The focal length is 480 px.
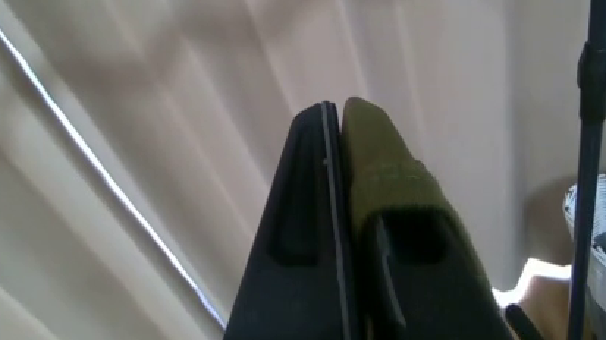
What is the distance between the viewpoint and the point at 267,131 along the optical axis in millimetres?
712

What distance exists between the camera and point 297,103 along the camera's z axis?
731 mm

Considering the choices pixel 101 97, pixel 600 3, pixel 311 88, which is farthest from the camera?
pixel 311 88

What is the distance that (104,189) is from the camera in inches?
26.46

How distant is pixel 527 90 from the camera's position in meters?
0.77

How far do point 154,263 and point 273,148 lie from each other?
0.892ft

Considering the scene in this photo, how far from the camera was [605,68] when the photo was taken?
1.548 ft

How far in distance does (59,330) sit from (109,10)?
53.3cm

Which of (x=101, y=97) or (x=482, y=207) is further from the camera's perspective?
(x=482, y=207)

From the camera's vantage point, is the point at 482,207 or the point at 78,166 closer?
the point at 78,166

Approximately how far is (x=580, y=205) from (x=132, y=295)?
0.74 metres

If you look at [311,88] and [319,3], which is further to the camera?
[311,88]

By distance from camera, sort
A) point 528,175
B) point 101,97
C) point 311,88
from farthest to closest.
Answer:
point 528,175 → point 311,88 → point 101,97

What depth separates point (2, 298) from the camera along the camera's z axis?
0.72 m

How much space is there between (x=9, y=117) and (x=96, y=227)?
0.725 ft

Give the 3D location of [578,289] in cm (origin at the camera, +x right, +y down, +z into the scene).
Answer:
(41.8, 18.0, 73.8)

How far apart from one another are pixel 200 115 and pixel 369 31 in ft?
0.85

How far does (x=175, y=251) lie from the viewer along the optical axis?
0.77 metres

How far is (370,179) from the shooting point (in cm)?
9.3

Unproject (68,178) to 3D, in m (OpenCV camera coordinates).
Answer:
(-0.317, 0.009, 0.648)

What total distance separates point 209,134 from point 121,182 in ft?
0.45

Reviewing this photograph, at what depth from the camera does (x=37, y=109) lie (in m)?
0.56

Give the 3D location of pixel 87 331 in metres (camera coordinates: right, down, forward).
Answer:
(-0.371, 0.277, 0.840)
